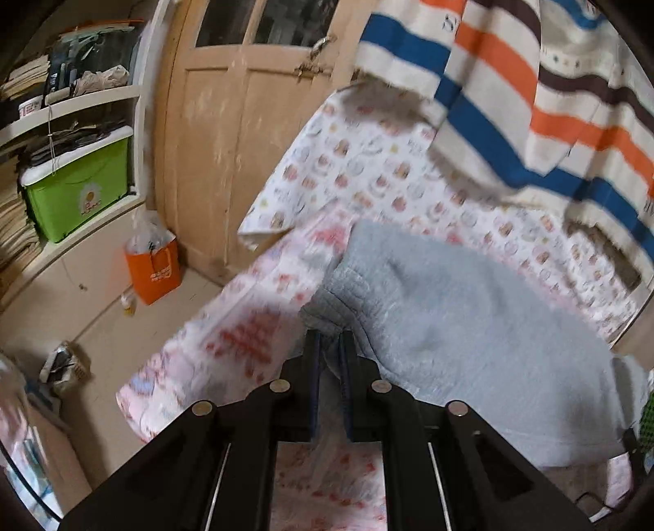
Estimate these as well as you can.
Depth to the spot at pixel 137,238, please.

Approx. 77.0 centimeters.

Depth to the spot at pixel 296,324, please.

Approx. 18.5 centimeters.

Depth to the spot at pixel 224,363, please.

Approx. 14.3 centimeters.

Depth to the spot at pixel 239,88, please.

Approx. 62.1 centimeters.

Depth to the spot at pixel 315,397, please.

Approx. 7.8 centimeters.

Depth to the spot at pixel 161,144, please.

Approx. 80.4 centimeters.

